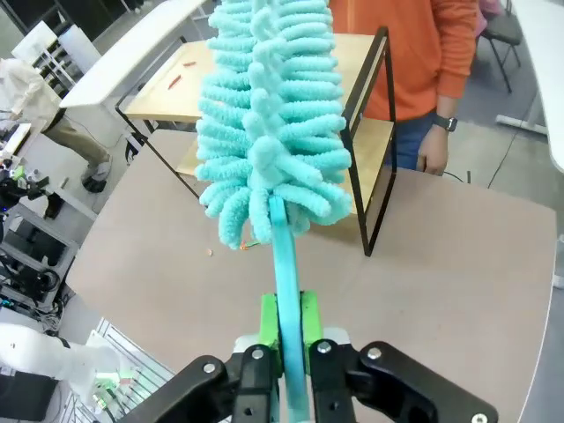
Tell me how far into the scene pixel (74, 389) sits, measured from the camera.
60.4 cm
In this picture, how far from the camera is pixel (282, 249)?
12.4 cm
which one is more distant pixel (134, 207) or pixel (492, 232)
Pixel (134, 207)
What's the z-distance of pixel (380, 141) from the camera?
47.7 cm
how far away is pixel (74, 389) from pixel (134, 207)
55.6 cm
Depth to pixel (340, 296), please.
57.2 cm
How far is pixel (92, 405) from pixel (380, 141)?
87.8 cm
